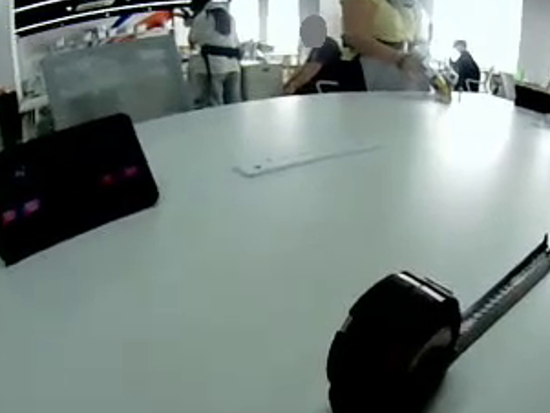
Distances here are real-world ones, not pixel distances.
> how far is it the spot at (470,159) to the spot at (174,26)
Roughly is fine.
6279 mm
> Of the two, the spot at (470,159) and the spot at (474,21), which one is farther back?
The spot at (474,21)
> Do you think the spot at (68,39) or the spot at (238,127) is closer to the camera?
The spot at (238,127)
> From the camera's viewpoint, is the spot at (174,26) closer in than the spot at (302,335)? Yes or no?
No
> what is distance of the spot at (30,211) to the camera
Roughly is fine.
428 mm
